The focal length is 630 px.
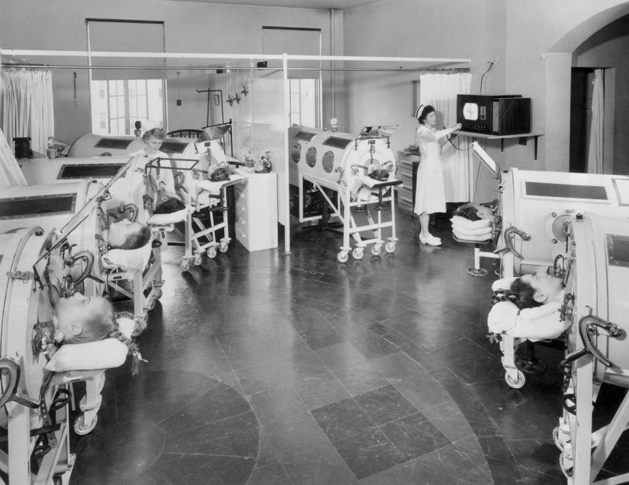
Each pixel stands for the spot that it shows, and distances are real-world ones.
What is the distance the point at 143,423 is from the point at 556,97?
6024 millimetres

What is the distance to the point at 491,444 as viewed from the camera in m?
3.38

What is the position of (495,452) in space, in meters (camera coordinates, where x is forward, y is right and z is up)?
(3.30, 0.95, -1.11)

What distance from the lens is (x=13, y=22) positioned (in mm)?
9445

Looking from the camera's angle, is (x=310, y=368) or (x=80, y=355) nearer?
(x=80, y=355)

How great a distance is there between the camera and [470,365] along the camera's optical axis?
169 inches

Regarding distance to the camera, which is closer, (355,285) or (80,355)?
(80,355)

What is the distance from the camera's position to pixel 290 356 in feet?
14.7

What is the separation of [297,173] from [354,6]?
4.51 metres

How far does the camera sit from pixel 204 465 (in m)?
3.22

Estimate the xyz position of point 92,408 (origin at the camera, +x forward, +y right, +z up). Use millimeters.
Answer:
(3555, -1262, -941)

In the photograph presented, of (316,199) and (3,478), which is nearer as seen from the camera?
(3,478)

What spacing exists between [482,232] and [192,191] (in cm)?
331

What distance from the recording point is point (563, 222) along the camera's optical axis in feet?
11.6

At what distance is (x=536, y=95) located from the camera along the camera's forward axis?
24.4 ft

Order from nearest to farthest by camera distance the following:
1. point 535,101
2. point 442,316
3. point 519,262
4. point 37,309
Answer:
point 37,309 → point 519,262 → point 442,316 → point 535,101

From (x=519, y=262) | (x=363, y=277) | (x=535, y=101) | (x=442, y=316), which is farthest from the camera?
(x=535, y=101)

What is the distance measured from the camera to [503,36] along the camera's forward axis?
7.76m

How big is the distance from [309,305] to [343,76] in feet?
24.3

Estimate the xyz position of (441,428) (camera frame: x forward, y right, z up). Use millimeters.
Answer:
(3529, 718, -1048)

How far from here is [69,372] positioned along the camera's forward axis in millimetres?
2594

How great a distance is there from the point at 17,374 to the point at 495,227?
296 centimetres

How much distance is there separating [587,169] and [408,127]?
277 cm
